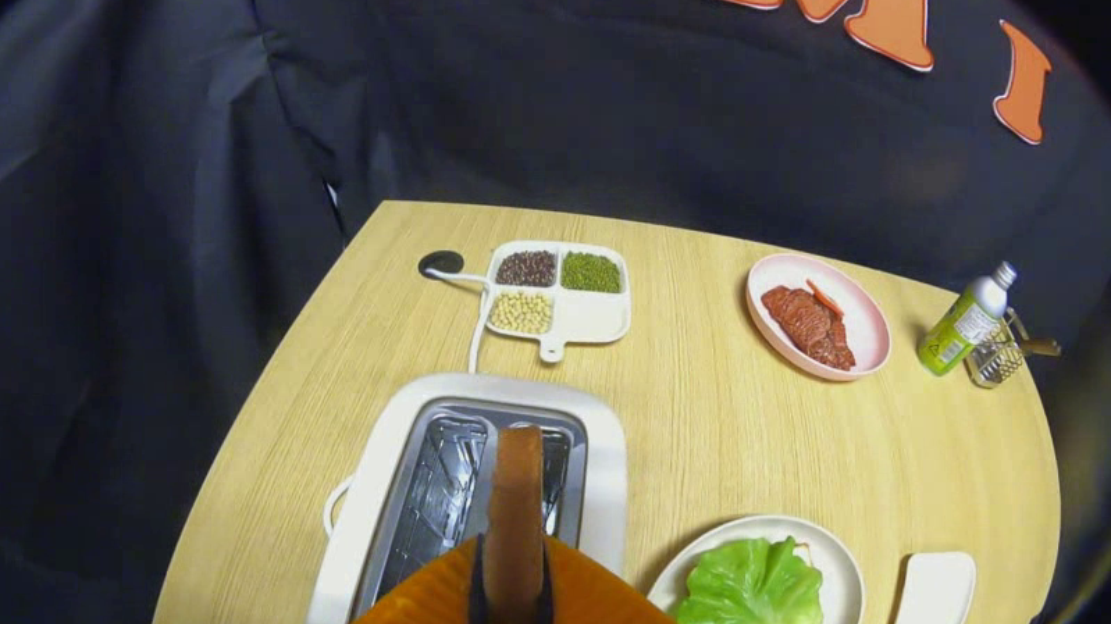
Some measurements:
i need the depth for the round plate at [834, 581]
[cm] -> 25.2 cm
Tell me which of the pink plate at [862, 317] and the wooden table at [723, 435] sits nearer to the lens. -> The wooden table
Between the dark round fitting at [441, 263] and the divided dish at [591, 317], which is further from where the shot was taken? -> The dark round fitting
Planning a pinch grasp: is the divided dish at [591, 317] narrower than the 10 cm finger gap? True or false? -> False
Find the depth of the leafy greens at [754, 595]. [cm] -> 23.7 cm
